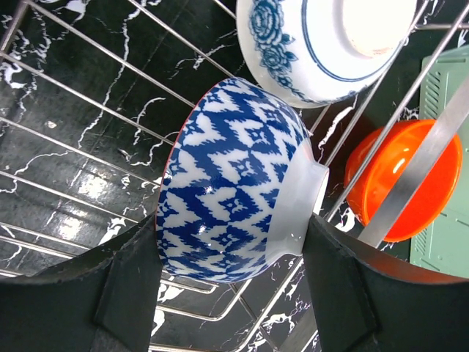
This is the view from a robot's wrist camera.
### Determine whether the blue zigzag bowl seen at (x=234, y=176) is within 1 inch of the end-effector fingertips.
Nope.

